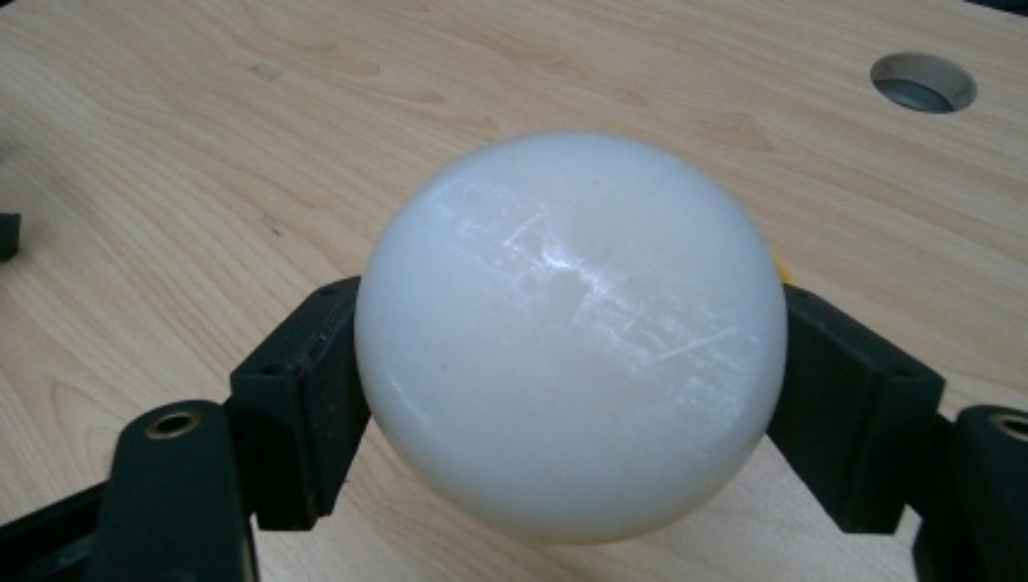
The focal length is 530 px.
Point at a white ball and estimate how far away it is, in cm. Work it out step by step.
Pixel: (573, 301)
Edges: (425, 187), (722, 484)
Apparent size = √((722 − 425)² + (484 − 187)²) = 420 px
Real size ≈ 6.0 cm
Distance from the camera = focal length × real size / apparent size = 530 × 6.0 / 420 = 7.6 cm
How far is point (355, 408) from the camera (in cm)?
8.2
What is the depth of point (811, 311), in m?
0.082
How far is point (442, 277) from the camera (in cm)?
7.5
